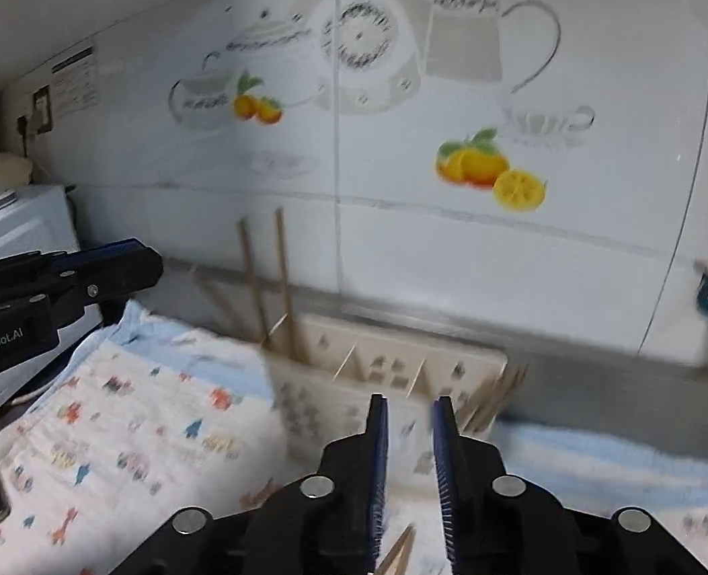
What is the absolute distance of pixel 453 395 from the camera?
13.47 inches

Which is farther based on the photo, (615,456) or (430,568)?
(615,456)

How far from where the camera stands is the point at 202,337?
0.54 meters

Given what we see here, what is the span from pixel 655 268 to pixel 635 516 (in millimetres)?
338

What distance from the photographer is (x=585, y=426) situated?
0.38 meters

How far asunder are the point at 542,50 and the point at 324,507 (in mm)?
343

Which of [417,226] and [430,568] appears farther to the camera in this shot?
[417,226]

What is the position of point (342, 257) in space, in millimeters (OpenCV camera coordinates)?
(-13, -32, 445)

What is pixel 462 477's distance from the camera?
8.0 centimetres

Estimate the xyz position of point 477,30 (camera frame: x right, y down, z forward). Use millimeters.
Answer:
(94, -214, 283)

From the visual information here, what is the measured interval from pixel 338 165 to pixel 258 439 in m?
0.30

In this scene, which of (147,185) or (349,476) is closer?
(349,476)

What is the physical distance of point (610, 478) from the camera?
0.34 metres

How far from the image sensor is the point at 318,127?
1.264 feet

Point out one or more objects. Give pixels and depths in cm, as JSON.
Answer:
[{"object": "tiled wall", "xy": [541, 265], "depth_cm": 35.5}, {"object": "beige utensil holder", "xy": [380, 372], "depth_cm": 36.6}, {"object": "patterned cloth", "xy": [151, 440], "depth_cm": 41.9}]

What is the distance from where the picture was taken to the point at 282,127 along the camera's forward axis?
401mm

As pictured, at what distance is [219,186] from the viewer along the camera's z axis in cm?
47.2

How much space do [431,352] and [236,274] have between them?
0.955 ft
